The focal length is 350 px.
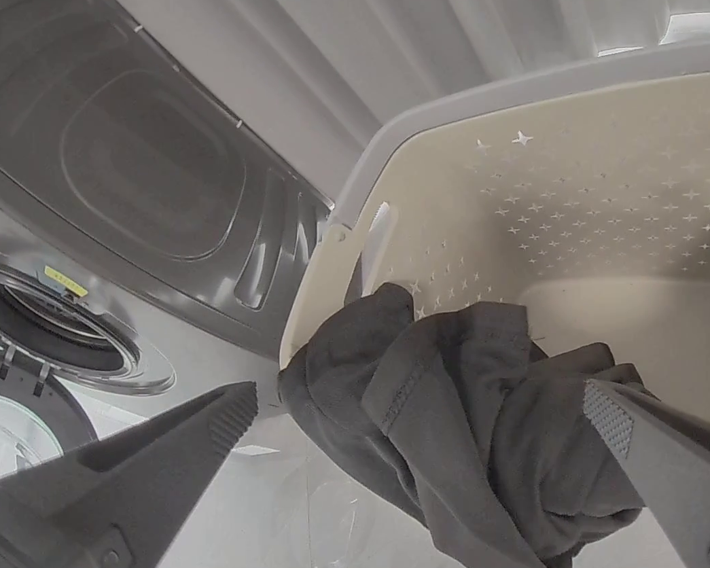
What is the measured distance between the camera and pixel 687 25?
40.3cm

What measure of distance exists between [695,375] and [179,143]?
75.3cm

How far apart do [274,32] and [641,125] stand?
612mm

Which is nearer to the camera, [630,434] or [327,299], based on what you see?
[630,434]

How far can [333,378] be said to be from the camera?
0.200m

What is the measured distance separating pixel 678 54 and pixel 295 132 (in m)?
0.646

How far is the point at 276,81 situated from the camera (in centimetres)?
60.2

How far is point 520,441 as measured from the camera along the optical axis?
13.6 cm

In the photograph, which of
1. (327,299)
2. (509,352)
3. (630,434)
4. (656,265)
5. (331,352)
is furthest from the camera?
(656,265)

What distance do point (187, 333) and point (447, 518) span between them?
0.382m

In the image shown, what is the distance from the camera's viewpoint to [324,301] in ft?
0.911

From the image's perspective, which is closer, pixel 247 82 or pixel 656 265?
pixel 656 265

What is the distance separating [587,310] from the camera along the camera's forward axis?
42.1cm

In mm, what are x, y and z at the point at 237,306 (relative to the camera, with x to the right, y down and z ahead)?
(-156, 32, 475)

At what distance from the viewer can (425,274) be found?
360mm

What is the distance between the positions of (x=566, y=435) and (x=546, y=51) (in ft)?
2.265

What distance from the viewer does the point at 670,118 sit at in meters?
0.171

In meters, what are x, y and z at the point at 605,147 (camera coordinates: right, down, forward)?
(0.203, -0.105, 0.226)

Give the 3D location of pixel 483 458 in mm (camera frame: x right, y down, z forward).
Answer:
(48, 73, 133)

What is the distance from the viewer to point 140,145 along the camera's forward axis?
0.420m

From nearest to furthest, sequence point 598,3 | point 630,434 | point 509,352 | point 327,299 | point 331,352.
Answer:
point 630,434, point 509,352, point 331,352, point 327,299, point 598,3

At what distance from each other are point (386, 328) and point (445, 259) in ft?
0.484

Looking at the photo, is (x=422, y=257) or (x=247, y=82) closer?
(x=422, y=257)
